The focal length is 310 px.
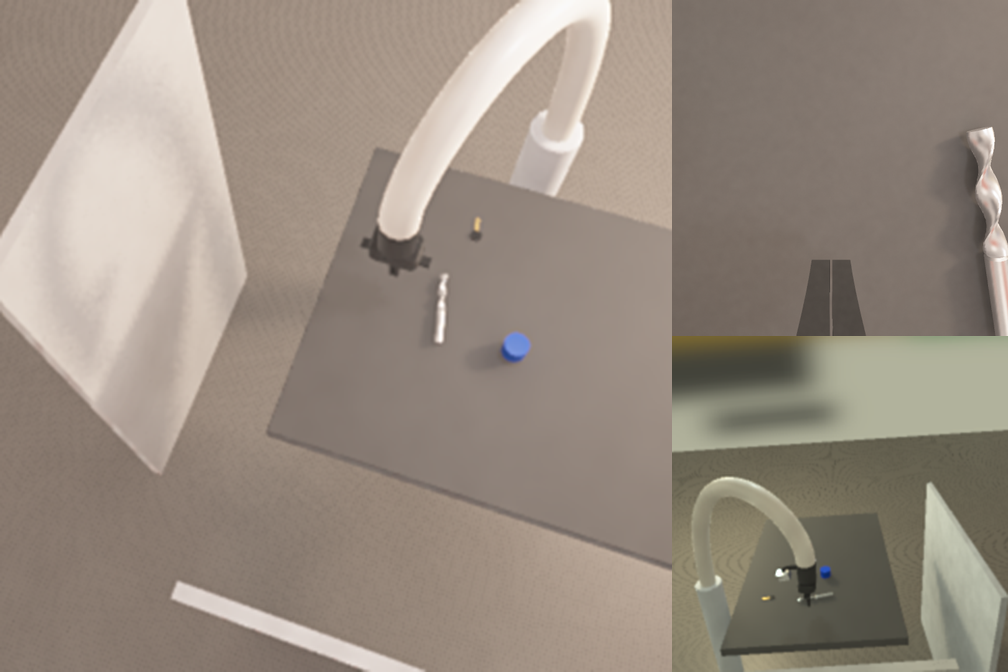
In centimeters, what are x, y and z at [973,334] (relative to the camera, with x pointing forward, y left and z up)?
(17.7, -7.5, -9.4)

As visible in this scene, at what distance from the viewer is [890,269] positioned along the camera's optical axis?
0.546 feet

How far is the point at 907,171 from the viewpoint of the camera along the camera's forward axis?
0.513ft

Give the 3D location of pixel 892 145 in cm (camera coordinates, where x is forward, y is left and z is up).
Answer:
(15.3, -2.6, 1.1)

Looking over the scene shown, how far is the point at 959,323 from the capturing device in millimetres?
175

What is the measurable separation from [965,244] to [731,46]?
15.1cm

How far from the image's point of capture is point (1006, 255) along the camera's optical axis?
0.515 ft

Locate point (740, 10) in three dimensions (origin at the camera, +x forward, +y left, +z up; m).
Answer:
(0.138, 0.044, 0.070)

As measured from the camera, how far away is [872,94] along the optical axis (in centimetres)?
14.8

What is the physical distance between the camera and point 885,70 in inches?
5.75

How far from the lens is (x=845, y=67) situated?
14.5 centimetres

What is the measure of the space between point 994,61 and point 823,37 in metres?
0.081

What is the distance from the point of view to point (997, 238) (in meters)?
0.157

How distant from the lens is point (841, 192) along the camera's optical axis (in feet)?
0.514
